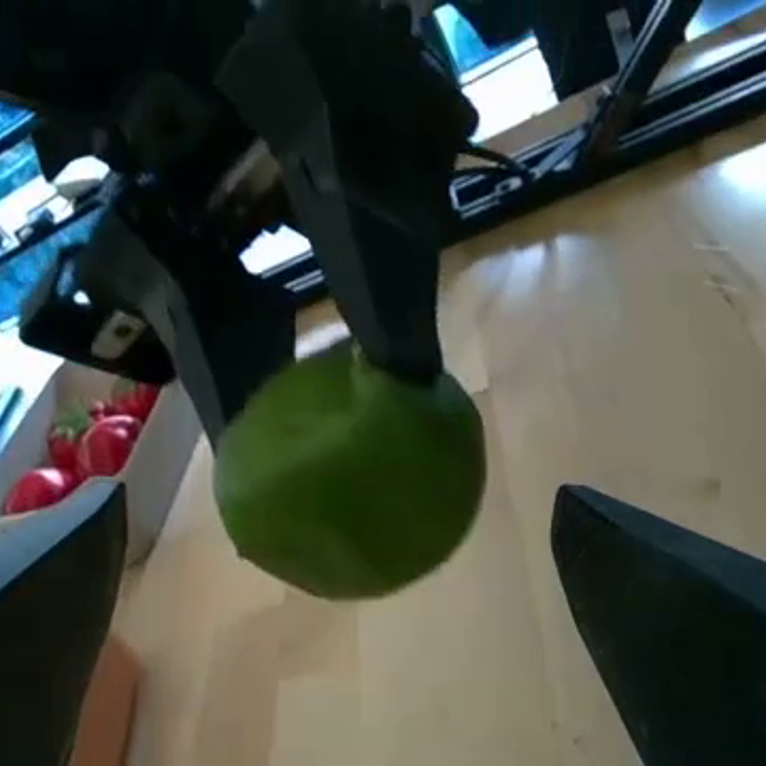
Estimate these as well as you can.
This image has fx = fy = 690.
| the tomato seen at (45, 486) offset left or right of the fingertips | Left by 19 cm. |
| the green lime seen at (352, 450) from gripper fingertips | 1 cm. |
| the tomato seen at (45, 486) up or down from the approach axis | Down. |
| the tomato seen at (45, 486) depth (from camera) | 51 cm. |
